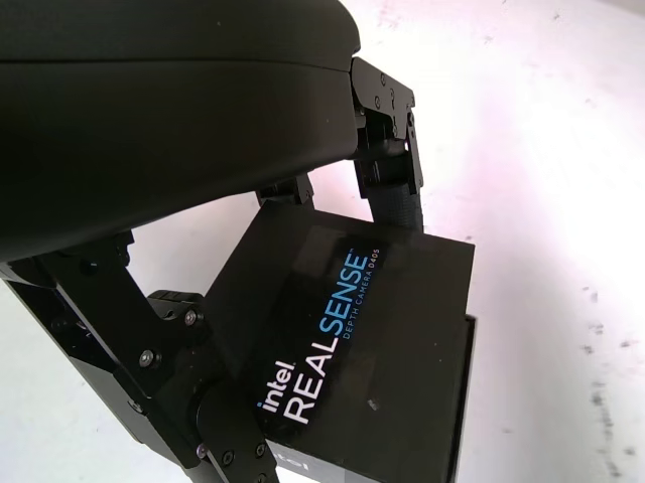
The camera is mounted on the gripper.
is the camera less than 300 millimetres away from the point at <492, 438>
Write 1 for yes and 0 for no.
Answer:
1
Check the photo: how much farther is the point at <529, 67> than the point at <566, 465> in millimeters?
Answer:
~117 millimetres
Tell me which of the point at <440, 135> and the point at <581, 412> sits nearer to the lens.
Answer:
The point at <581, 412>
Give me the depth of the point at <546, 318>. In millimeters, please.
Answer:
~273 millimetres
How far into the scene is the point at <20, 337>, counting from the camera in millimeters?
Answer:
~222 millimetres
